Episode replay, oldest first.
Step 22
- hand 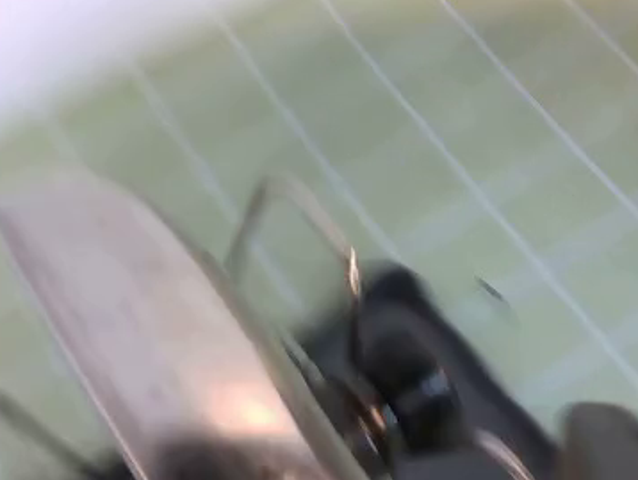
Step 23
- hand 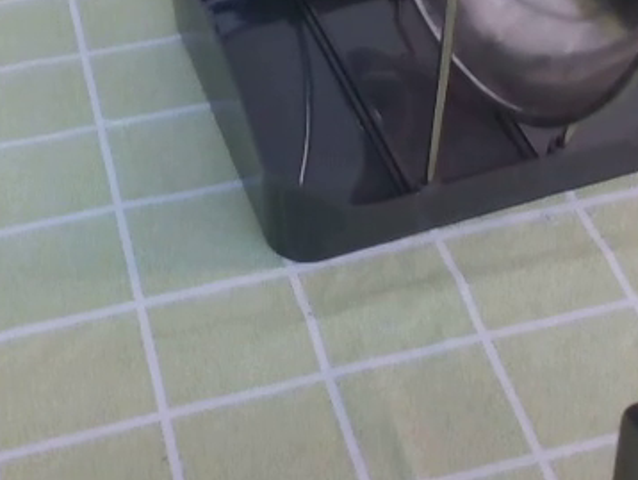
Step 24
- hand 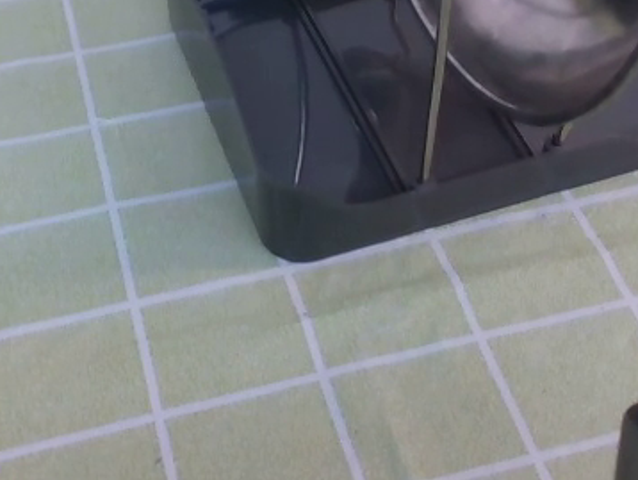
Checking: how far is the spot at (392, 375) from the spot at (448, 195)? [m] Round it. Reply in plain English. 0.06 metres or so.
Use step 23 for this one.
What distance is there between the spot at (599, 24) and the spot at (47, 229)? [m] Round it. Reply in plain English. Roughly 0.19 metres.
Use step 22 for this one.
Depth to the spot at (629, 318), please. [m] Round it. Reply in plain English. I'd say 0.46 metres.
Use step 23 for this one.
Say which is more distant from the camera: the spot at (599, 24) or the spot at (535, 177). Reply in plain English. Probably the spot at (535, 177).
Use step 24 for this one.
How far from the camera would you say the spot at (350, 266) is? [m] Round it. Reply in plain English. Maybe 0.35 metres.
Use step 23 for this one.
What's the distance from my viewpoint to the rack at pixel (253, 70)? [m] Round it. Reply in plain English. Its depth is about 0.41 metres.
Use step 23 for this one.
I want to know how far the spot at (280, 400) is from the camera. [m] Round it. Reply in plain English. Looks like 0.32 metres.
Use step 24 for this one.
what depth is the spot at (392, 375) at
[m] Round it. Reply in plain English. 0.33 metres from the camera.
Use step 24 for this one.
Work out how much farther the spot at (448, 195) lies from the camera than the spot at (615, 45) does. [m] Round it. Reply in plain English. Roughly 0.06 metres.
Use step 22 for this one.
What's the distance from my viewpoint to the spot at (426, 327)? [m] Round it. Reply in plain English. The depth is 0.47 metres.
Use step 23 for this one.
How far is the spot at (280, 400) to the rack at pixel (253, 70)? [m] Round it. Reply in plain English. Approximately 0.15 metres.
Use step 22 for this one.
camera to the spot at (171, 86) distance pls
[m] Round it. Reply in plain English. That's 0.54 metres.
